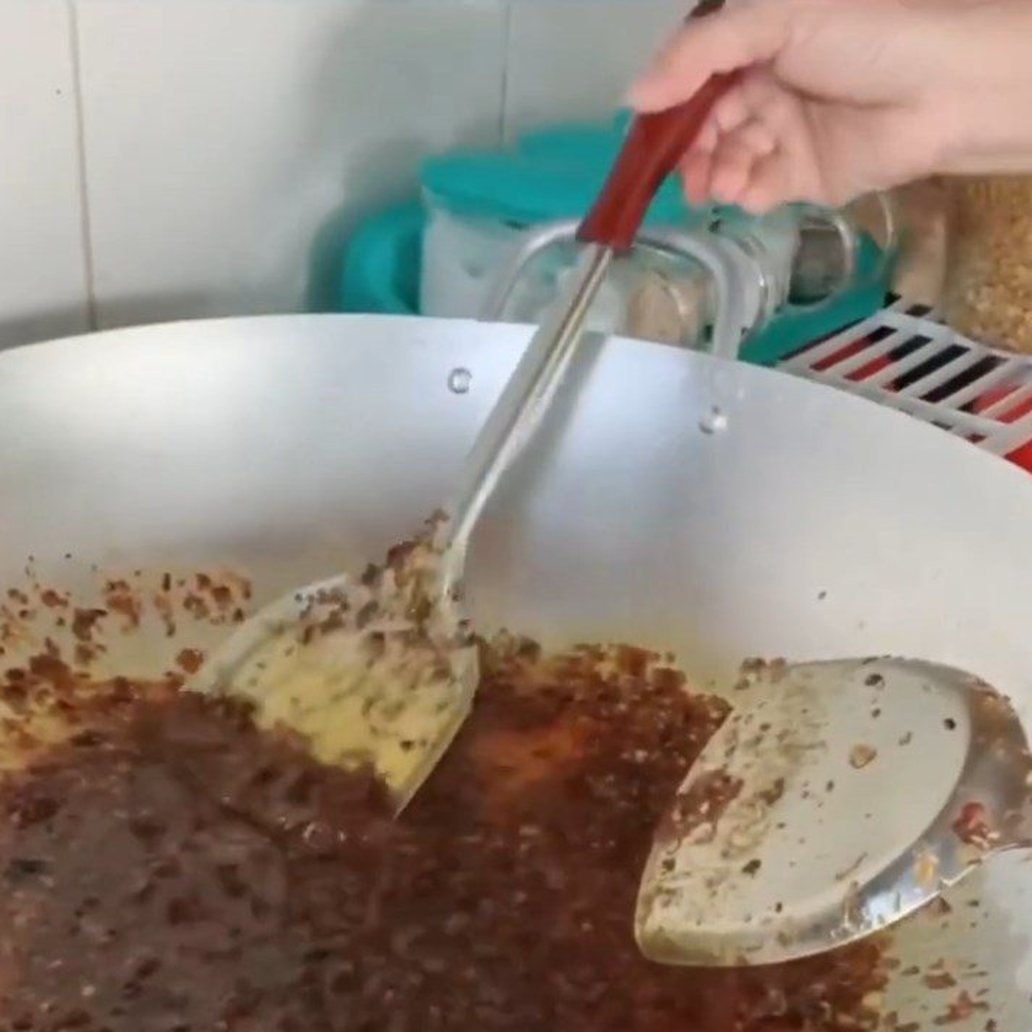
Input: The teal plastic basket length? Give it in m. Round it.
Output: 0.27m
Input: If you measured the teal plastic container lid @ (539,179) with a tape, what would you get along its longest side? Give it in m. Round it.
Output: 0.13m
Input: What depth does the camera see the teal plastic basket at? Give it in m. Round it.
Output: 1.24m
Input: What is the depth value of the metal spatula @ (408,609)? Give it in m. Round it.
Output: 1.11m
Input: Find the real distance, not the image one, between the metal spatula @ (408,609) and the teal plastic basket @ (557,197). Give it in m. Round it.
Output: 0.26m
